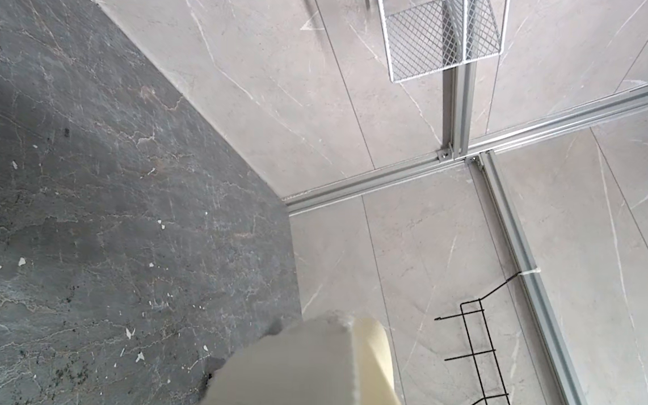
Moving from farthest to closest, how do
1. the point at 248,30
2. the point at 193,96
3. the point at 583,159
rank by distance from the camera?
the point at 583,159
the point at 193,96
the point at 248,30

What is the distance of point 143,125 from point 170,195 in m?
0.08

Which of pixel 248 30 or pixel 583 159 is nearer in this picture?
pixel 248 30

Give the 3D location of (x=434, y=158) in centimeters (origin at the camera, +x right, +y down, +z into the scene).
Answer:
(25.4, -9.3, 90.7)

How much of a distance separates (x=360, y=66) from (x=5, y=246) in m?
0.52

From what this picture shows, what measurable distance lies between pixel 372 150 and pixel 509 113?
0.947 ft

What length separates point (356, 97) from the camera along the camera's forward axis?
694 mm

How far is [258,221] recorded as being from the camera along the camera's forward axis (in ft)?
2.40

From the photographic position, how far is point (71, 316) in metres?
0.29

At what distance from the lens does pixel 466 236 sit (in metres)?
0.85

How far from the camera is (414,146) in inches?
34.44

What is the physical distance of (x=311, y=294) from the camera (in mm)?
894

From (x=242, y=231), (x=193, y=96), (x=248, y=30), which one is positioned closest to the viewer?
(x=248, y=30)

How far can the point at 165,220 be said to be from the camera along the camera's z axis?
1.442 ft

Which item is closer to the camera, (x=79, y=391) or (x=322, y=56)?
(x=79, y=391)

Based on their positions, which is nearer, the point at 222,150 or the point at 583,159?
the point at 222,150

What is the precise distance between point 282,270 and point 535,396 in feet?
1.74

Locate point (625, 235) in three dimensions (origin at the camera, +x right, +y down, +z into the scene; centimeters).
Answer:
(58.2, 6.2, 76.5)

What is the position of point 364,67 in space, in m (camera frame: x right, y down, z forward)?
(0.062, -0.201, 0.638)

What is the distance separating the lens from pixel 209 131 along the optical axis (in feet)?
2.03

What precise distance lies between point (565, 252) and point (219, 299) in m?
0.68

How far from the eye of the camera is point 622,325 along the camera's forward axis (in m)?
0.71

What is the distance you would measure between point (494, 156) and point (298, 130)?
454mm
